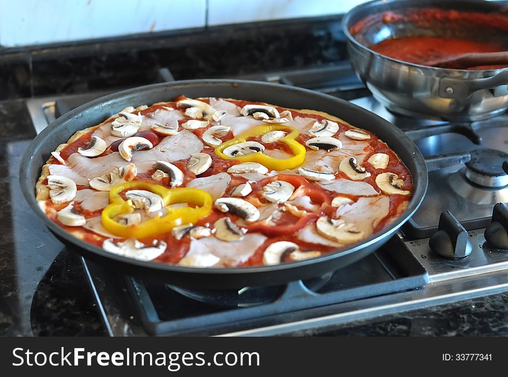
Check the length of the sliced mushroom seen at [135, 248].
~1.8 inches
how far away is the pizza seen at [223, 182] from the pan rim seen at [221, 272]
~5.7 inches
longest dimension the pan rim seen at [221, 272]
~11.7 inches
